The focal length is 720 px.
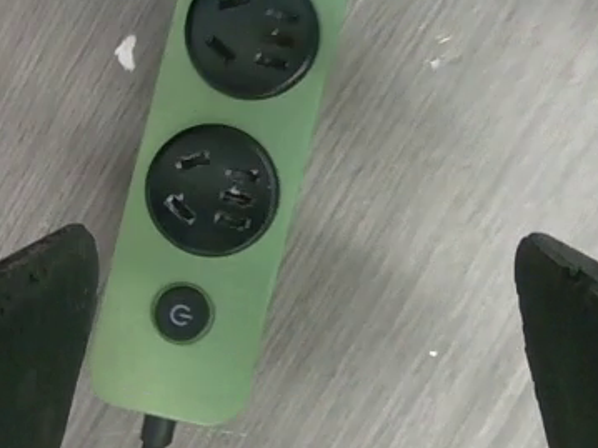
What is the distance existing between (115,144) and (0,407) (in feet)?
0.428

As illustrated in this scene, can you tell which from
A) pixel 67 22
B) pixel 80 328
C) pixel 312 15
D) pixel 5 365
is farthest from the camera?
pixel 67 22

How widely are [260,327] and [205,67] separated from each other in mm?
74

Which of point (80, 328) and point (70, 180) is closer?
point (80, 328)

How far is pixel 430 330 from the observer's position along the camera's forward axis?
0.235m

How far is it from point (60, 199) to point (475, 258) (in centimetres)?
13.3

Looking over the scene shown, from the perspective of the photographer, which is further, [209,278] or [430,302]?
[430,302]

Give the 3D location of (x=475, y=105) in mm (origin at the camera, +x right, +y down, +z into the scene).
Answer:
(56, -38, 225)

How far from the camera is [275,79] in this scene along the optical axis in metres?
0.194

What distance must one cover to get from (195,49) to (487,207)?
105 mm

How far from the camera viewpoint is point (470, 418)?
240mm

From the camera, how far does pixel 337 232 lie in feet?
0.757

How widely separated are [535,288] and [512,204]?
9.9cm

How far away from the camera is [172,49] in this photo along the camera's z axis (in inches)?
7.66

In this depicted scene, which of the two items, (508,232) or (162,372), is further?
(508,232)

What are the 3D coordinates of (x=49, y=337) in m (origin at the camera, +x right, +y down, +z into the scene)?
(-0.042, 0.019, 0.125)

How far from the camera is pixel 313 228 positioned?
0.231m

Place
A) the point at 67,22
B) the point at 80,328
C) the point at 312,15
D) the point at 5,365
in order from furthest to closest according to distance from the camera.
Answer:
the point at 67,22 > the point at 312,15 > the point at 80,328 > the point at 5,365

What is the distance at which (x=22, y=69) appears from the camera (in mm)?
222

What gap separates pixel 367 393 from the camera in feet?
0.781

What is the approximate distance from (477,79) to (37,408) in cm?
16.2

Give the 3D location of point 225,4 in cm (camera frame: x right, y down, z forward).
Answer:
(-2.0, -6.0, 19.1)

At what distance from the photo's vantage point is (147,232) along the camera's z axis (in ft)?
0.660
